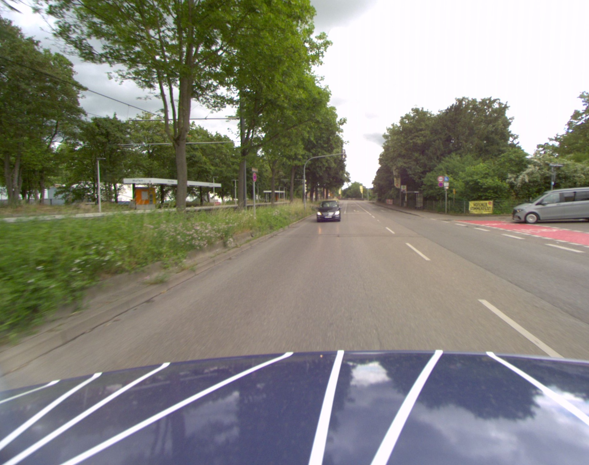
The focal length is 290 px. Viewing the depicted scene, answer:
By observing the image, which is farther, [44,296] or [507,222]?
[507,222]

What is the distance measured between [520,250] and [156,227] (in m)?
10.9

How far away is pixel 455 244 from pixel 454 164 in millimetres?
21565

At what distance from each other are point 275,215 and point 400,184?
3700cm

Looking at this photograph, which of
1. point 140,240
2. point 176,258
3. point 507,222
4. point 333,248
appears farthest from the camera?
point 507,222

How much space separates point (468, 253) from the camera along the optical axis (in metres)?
8.65

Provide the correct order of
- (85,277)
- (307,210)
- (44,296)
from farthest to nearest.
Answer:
1. (307,210)
2. (85,277)
3. (44,296)

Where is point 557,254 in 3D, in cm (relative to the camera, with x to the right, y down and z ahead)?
(821, 74, 792)

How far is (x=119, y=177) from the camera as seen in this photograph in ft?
97.3

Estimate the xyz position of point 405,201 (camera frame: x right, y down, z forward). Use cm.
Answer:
(1898, -518, 4612)

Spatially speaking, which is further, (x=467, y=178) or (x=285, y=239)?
(x=467, y=178)

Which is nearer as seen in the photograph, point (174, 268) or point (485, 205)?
point (174, 268)

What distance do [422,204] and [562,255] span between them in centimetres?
3070

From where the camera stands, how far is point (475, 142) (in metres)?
29.4

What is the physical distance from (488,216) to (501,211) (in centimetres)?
116

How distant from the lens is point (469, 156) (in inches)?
1088

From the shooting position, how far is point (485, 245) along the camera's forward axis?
32.6 feet

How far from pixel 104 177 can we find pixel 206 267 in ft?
88.4

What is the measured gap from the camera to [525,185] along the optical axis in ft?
60.8

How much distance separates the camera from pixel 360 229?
1634 centimetres

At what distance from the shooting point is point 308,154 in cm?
2991

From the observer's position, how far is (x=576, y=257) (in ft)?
25.0

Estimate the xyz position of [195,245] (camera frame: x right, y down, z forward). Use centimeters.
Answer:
(-238, 29, 794)
